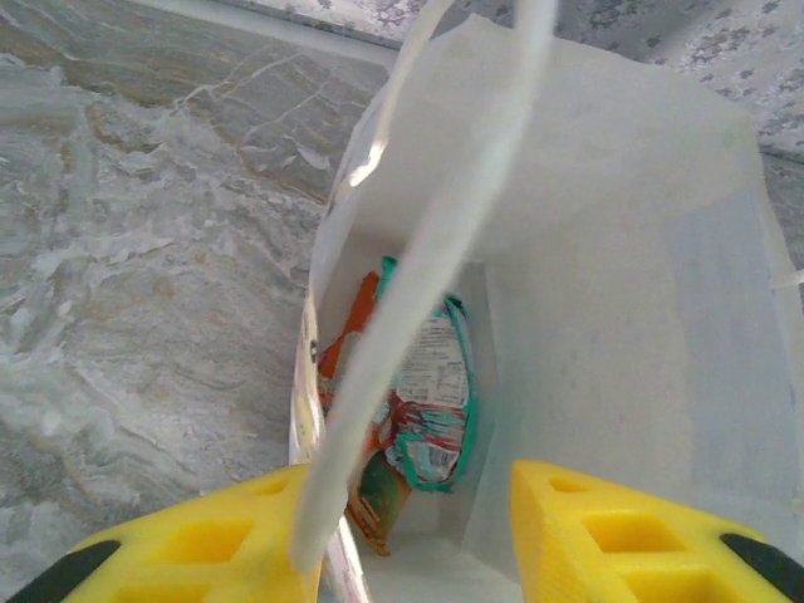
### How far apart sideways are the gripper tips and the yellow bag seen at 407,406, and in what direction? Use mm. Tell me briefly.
No yellow bag in view, so I can't say.

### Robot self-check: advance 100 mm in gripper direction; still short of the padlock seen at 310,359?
I can't find the padlock in this picture.

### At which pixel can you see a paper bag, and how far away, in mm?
604,253, 255 mm

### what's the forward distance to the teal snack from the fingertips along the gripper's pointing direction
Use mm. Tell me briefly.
Close to 180 mm.

